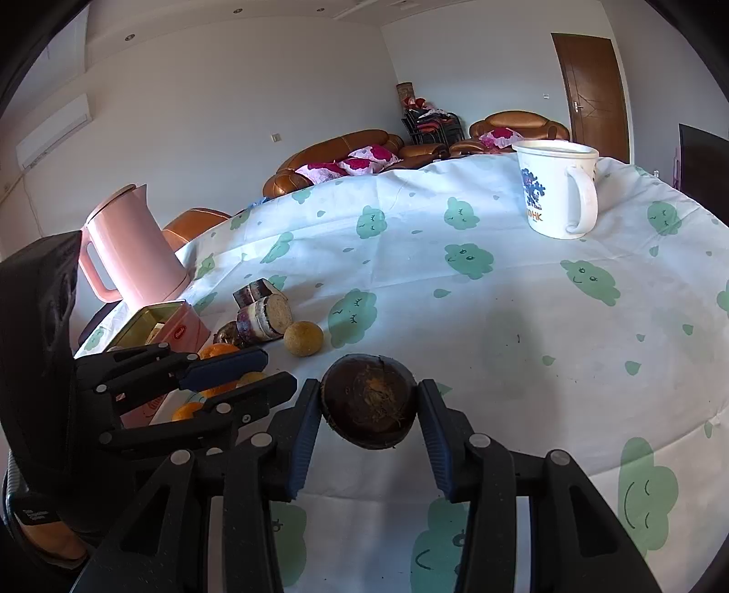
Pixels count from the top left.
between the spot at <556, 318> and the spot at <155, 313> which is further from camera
The spot at <155, 313>.
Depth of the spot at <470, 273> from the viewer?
229 millimeters.
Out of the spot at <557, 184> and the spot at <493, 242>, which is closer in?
The spot at <557, 184>.
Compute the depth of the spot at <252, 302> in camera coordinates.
244 millimeters.
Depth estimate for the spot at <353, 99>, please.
2928 millimeters.
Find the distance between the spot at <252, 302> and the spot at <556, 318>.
252 millimeters.
